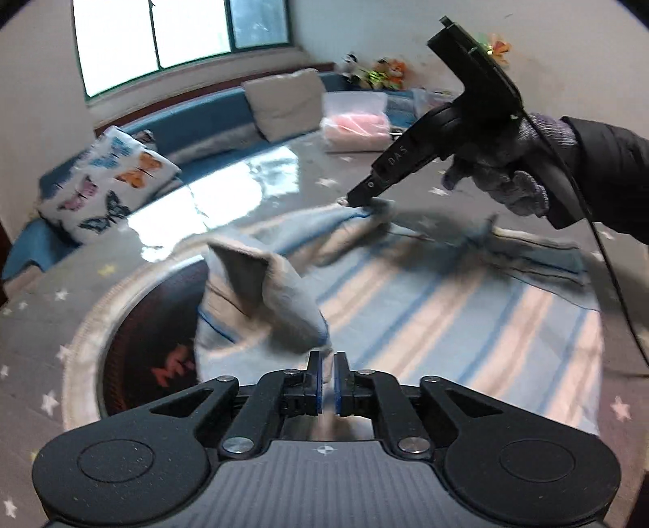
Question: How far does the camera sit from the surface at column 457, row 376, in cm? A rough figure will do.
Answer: 18 cm

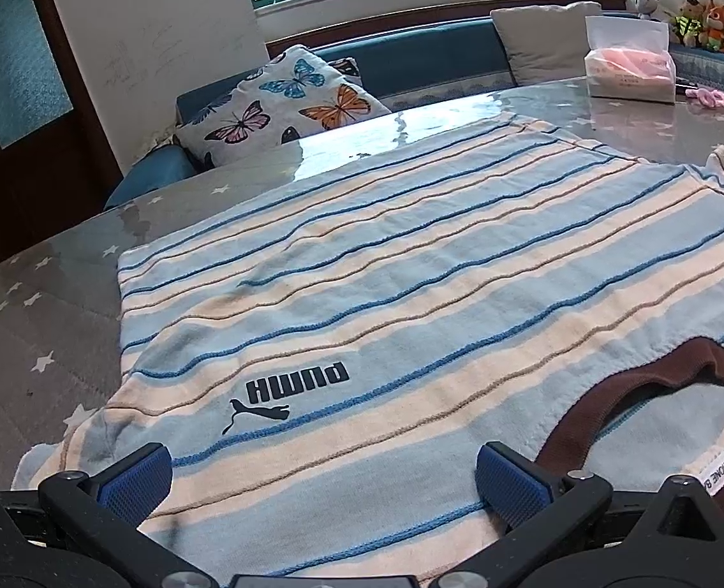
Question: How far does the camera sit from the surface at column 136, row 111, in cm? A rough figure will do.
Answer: 177 cm

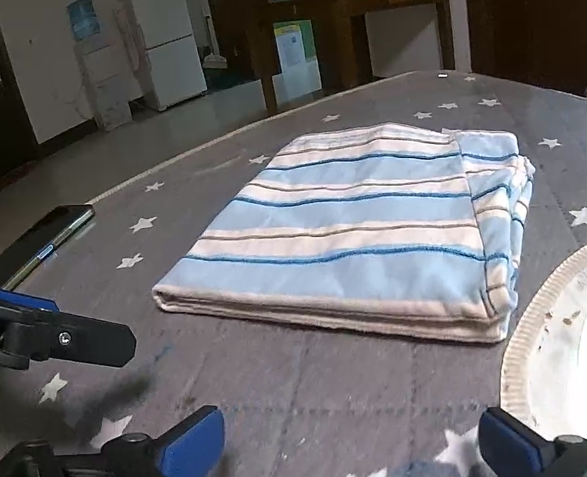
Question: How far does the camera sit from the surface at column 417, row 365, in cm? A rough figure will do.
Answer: 20 cm

